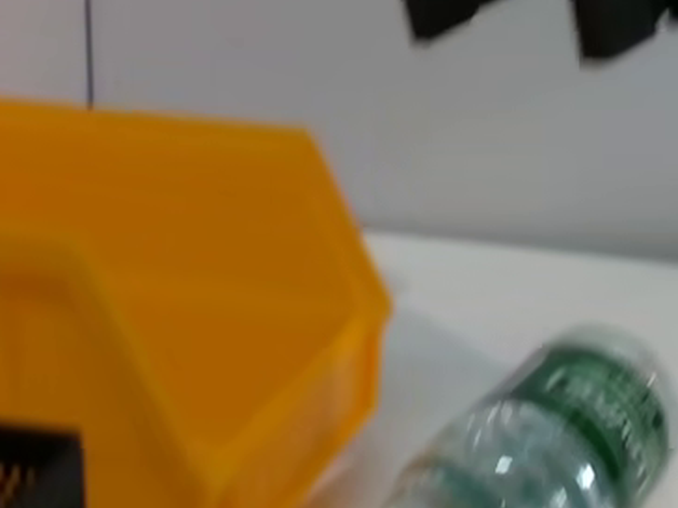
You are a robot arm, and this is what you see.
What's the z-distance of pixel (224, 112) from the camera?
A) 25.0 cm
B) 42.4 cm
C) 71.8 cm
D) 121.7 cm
C

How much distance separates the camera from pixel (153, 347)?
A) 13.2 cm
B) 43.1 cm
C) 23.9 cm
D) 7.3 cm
B

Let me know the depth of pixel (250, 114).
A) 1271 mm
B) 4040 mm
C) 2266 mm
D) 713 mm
D

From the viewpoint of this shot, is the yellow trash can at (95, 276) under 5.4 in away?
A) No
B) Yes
A

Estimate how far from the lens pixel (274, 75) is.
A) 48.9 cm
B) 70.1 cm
B

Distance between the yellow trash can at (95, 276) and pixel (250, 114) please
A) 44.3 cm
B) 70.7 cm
A

